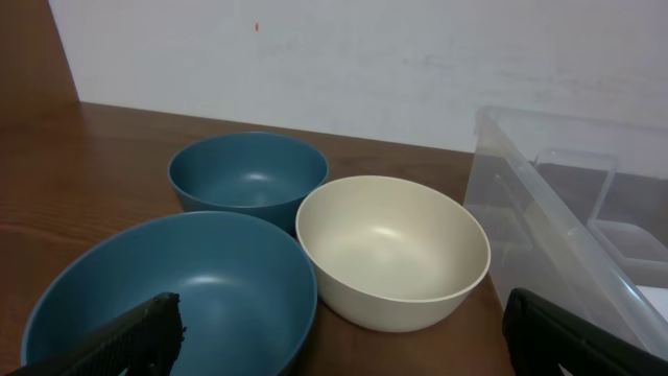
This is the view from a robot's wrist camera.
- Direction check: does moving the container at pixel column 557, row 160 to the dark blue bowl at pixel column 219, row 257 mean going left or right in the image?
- left
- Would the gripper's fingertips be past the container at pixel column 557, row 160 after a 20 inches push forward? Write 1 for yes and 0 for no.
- 1
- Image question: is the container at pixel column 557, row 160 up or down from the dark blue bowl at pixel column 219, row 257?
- up
